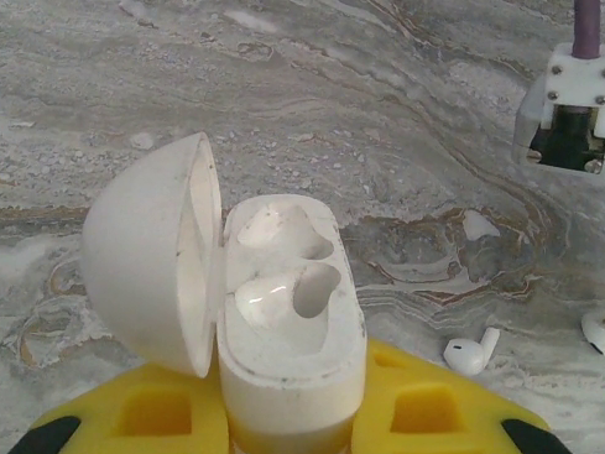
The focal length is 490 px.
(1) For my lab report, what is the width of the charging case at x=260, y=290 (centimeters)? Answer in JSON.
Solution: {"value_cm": 4.5}
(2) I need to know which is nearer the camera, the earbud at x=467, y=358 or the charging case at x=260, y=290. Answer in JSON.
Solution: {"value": "charging case"}
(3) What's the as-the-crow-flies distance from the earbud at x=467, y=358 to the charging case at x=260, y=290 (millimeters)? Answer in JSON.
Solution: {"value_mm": 173}
